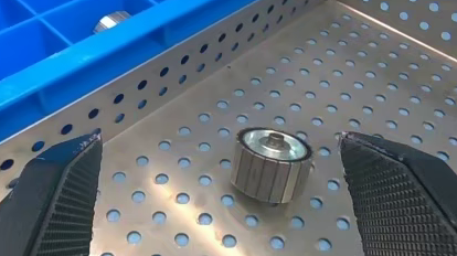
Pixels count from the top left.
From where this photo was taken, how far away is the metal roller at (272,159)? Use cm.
20.1 cm

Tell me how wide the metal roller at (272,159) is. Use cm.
3.5 cm

